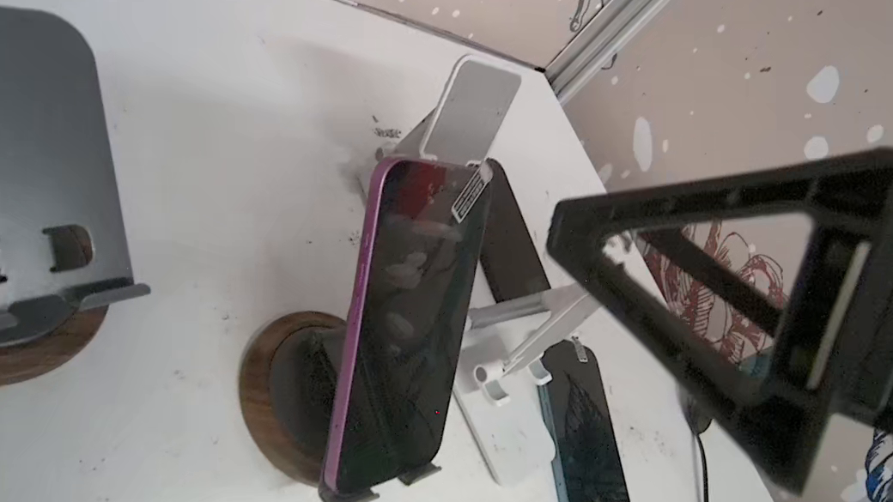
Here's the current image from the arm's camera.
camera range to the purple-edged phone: 9.9 inches
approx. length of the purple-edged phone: 5.7 inches
